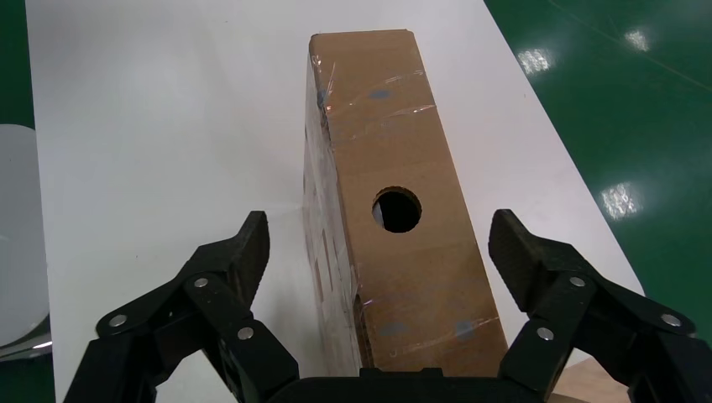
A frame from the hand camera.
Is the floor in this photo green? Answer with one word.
Yes

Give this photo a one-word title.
Cardboard

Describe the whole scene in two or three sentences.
A tall brown cardboard box with a round hole in it and clear tape on it stands on a white table. The two black fingers of a gripper reach in from the bottom of the view, one on each side of the box. Around the table is a shiny green floor, and part of a rounded white object shows at the left edge.

distance from camera to the surface at [384, 264]? (in cm)
12.9

Which one is closer up, the surface at [276, 69] or the box at [395, 143]?
box at [395, 143]

